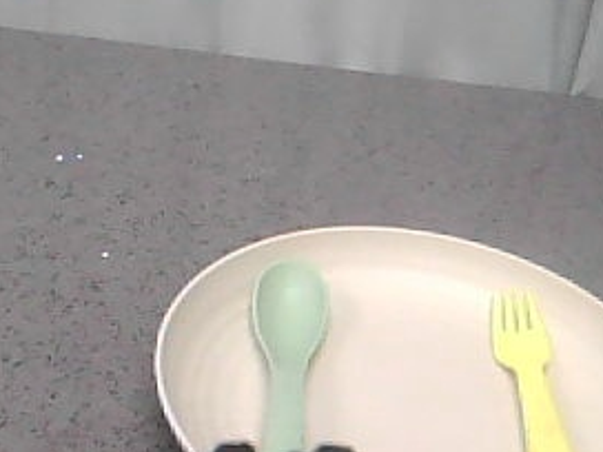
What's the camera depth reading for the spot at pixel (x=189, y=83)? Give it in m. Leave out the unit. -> 0.74
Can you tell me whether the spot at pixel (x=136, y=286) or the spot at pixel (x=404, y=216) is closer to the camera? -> spot at pixel (x=136, y=286)
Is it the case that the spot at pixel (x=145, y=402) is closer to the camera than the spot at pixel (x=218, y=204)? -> Yes.
